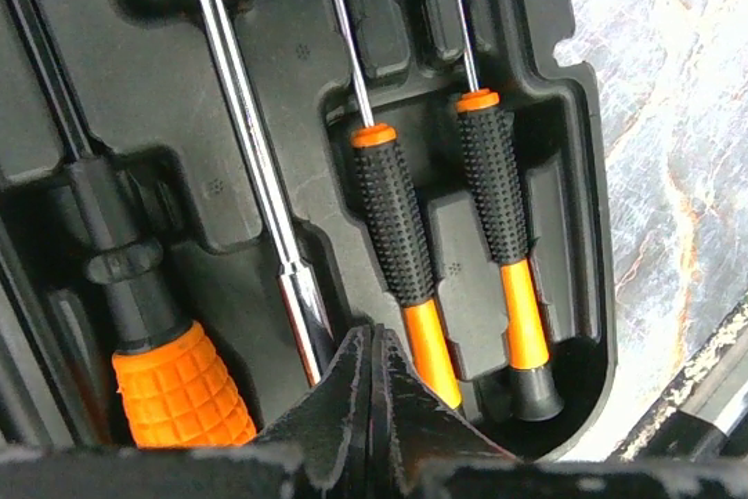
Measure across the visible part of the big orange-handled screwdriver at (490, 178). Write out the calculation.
Physical span ≈ 1.3 cm
Endpoints: (469, 182), (517, 173)
Span in the image = √((517 - 469)² + (182 - 173)²) = 49 px
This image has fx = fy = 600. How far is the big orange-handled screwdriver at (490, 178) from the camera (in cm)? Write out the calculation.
Depth = focal length × physical span / span in the image = 600 × 1.3 / 49 = 15.9 cm
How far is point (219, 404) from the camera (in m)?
0.140
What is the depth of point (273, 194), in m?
0.138
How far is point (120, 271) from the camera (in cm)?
12.8
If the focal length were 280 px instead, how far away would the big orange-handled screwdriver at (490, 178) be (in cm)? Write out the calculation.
Depth = focal length × physical span / span in the image = 280 × 1.3 / 49 = 7.4 cm
